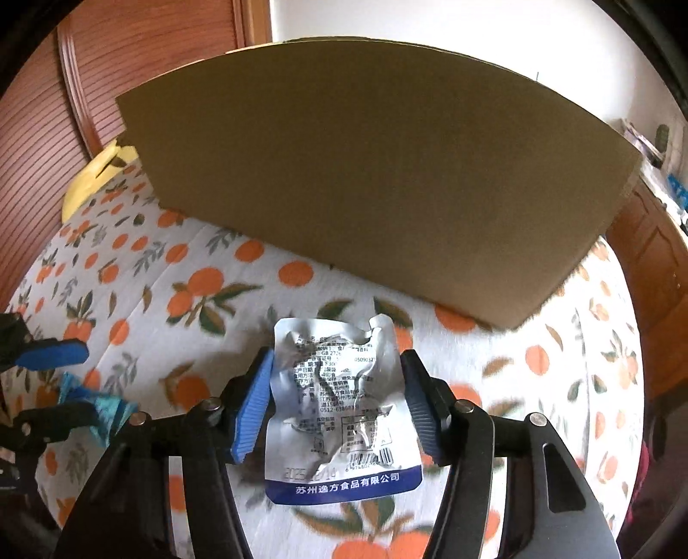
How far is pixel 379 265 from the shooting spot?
13.9cm

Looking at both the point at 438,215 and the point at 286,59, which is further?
the point at 438,215

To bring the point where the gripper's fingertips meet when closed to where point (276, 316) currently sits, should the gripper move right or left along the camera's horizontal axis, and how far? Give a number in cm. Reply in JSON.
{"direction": "left", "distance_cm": 3.4}

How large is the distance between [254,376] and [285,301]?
0.06 m

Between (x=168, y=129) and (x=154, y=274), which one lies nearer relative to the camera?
(x=168, y=129)

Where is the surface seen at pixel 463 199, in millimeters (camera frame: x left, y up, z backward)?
(-46, 31, -86)

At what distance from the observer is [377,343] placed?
11.4 cm

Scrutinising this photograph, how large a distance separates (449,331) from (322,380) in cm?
7.6

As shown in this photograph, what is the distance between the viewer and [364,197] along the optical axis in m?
0.11

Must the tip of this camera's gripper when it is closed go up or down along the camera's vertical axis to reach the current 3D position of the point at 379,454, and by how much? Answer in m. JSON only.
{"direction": "down", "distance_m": 0.029}

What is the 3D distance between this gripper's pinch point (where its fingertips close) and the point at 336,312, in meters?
0.03

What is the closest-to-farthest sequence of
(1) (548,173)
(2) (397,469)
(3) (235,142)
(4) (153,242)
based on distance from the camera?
(1) (548,173), (2) (397,469), (3) (235,142), (4) (153,242)

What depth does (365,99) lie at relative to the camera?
0.07m

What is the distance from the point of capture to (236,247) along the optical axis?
172mm

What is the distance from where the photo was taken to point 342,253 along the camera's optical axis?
14.5 cm

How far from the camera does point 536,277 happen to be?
0.09 m

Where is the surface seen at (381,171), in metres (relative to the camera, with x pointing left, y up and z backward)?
(-0.017, 0.043, -0.093)

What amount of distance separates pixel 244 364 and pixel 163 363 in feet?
0.17

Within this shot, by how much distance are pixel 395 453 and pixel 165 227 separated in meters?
0.23

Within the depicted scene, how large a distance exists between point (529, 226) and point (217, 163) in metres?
0.15

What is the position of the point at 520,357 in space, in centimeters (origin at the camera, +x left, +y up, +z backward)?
(-10.6, -4.2, -12.2)

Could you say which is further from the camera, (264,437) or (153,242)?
(153,242)

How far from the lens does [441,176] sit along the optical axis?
8.3 cm

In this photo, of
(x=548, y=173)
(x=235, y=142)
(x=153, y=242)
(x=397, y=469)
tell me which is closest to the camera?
(x=548, y=173)

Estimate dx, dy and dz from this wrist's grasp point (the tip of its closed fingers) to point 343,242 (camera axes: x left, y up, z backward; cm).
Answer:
(-0.2, 5.9, -0.8)

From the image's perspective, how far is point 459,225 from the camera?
0.313ft
